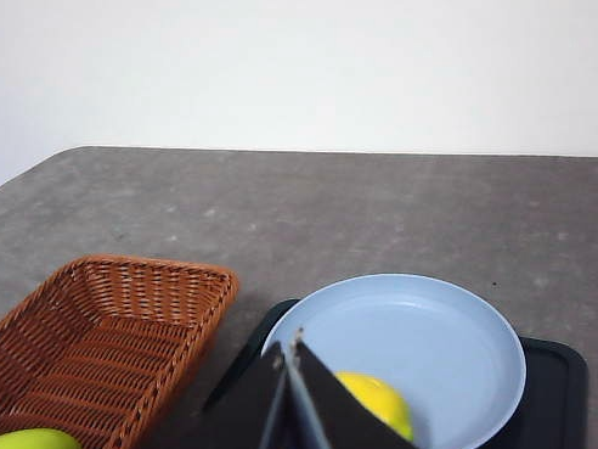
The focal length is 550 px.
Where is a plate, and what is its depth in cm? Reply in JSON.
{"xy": [416, 331], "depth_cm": 45.3}
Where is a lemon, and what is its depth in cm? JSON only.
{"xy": [378, 397], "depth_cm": 34.9}
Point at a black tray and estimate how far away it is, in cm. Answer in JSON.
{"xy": [542, 433], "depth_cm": 36.9}
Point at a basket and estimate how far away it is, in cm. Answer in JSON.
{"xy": [89, 360], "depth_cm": 49.4}
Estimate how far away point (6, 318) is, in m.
0.47
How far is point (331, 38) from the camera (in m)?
0.72
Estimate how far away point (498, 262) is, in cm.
53.7
